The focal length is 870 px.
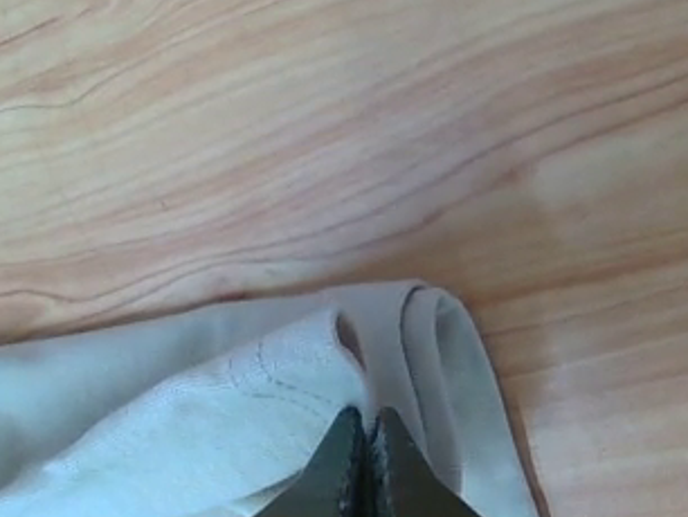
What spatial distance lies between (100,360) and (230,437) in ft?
0.14

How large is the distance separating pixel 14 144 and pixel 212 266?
5.7cm

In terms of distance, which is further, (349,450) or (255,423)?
(255,423)

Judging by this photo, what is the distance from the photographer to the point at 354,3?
164 millimetres

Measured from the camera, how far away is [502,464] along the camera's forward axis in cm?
17.3

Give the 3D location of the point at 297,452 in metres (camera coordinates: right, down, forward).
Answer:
(-0.010, 0.042, 0.185)

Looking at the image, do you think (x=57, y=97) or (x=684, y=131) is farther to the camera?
(x=57, y=97)

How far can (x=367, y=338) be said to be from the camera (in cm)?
16.6

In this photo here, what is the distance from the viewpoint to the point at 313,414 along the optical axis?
0.18 metres

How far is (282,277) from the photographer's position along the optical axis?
0.612 feet

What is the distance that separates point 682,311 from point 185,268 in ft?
0.35

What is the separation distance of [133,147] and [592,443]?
115 millimetres

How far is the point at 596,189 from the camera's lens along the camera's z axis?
15.4cm

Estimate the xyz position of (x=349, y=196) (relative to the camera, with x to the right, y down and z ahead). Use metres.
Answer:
(0.001, -0.012, 0.175)

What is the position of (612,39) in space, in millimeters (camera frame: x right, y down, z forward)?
(45, -37, 147)

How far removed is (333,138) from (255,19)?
0.091 feet

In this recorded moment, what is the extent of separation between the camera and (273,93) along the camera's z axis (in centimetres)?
17.6

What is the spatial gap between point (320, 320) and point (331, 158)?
0.106 ft

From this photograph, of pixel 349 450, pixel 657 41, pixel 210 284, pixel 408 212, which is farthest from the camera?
pixel 210 284

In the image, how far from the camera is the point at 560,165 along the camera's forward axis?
156 mm

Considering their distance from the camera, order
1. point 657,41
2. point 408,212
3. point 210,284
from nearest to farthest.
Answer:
1. point 657,41
2. point 408,212
3. point 210,284

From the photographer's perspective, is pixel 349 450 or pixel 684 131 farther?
pixel 684 131

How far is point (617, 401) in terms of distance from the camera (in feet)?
0.53
